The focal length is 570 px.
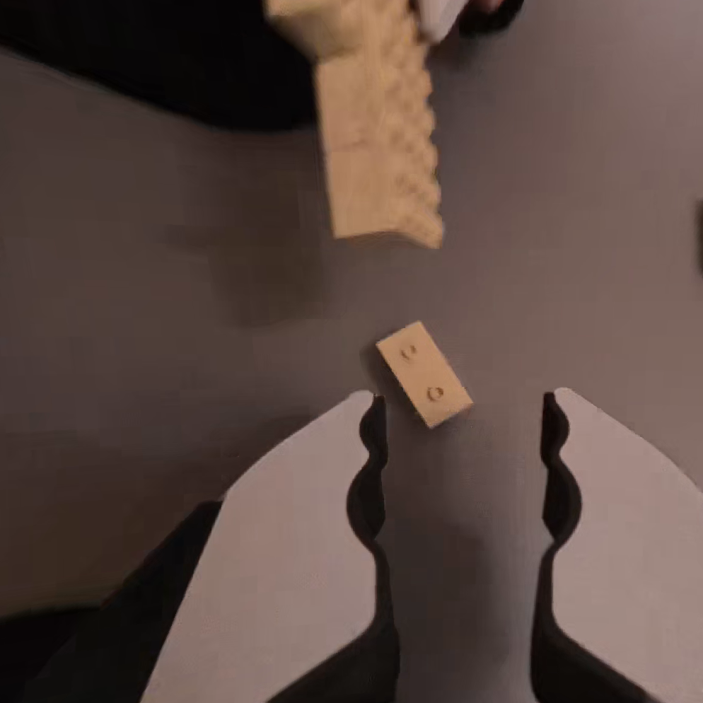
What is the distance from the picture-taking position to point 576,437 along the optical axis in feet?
0.330

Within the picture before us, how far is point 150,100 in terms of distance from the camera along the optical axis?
237mm

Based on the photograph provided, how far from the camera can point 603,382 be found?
185mm

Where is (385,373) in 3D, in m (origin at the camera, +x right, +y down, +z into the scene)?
(0.014, 0.009, 0.194)

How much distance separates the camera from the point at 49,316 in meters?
0.213

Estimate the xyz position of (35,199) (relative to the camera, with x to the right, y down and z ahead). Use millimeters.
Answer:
(-102, -47, 230)

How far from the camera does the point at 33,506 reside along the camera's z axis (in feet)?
0.621

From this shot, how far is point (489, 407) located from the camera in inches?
7.32

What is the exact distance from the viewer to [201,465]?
0.189 m

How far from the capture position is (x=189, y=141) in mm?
234

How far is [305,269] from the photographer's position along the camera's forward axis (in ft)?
0.693
